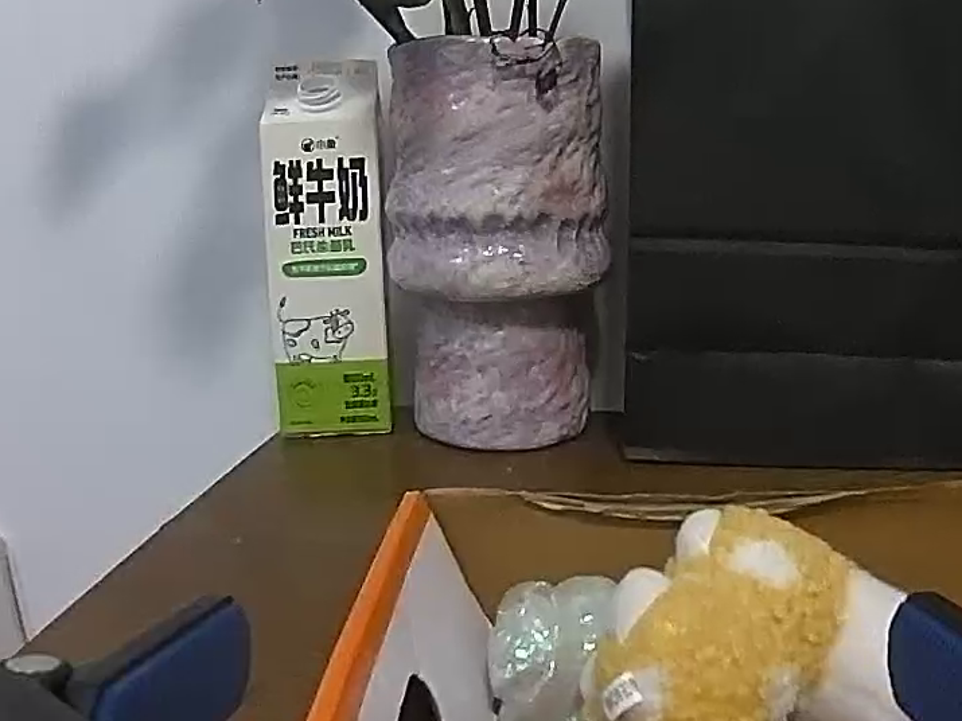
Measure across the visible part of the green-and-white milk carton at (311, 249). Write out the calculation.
Real size: about 7.2 cm
Endpoints: (266, 252), (381, 246)
Size in the image = sqrt((381 - 266)^2 + (252 - 246)^2) = 115 px
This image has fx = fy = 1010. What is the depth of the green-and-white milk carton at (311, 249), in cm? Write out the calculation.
Depth = focal length * real size / size in the image = 1010 * 7.2 / 115 = 63.2 cm
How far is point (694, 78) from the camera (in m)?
0.542
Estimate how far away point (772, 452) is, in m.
0.571
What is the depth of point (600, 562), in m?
0.345
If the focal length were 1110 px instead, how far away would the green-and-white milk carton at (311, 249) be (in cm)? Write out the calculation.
Depth = focal length * real size / size in the image = 1110 * 7.2 / 115 = 69.5 cm
